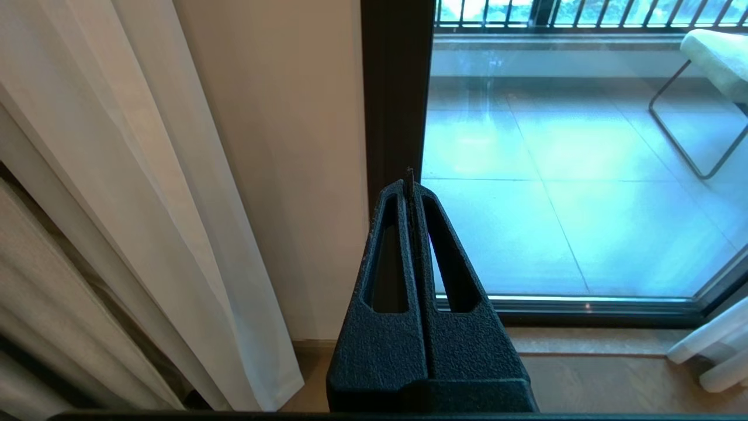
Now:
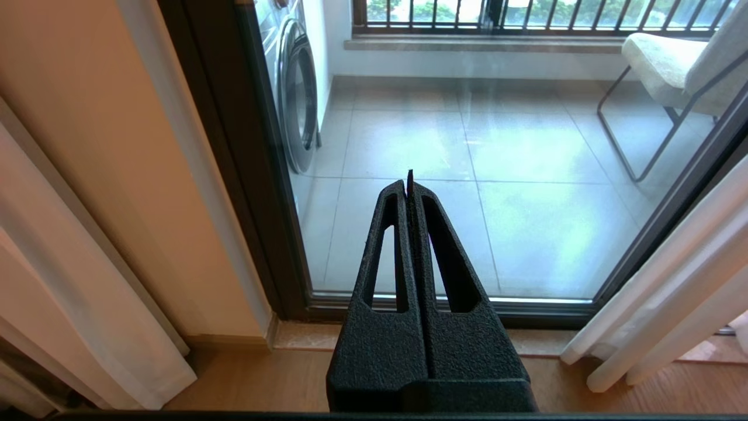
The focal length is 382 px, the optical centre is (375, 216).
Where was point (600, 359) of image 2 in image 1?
[710, 359]
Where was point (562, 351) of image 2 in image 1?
[669, 350]
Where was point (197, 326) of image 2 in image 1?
[306, 331]
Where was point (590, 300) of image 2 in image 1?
[687, 299]
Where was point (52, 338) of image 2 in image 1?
[211, 348]
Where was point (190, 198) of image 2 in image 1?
[344, 205]
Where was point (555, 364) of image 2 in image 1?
[663, 364]
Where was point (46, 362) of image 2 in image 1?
[194, 371]
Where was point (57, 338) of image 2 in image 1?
[215, 348]
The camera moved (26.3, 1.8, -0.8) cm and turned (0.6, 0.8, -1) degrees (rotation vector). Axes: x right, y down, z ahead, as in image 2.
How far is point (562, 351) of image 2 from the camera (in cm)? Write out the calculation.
Same point in image 1: (669, 350)
Lens distortion: small
With the camera's turn undone = (669, 350) rotated by (-0.6, -0.8, 1) degrees = (659, 358)
Parallax in x = 659 - 562 = 97 px
Pixels from centre = 659 - 375 = 284 px
Depth = (focal length · move right - pixels from centre · move ahead) / parallax = (382 · 26.3 - 284 · (-0.8)) / 97 = (10046.6 - (-227.2)) / 97 = 10273.8 / 97 = 105.9 cm
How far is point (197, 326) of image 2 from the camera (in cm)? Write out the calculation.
Same point in image 1: (306, 331)
Lens distortion: small
With the camera's turn undone = (306, 331) rotated by (-0.6, -0.8, 1) degrees = (298, 334)
Parallax in x = 298 - 197 = 101 px
Pixels from centre = 298 - 375 = -77 px
Depth = (focal length · move right - pixels from centre · move ahead) / parallax = (382 · 26.3 - (-77) · (-0.8)) / 101 = (10046.6 - 61.6) / 101 = 9985 / 101 = 98.9 cm
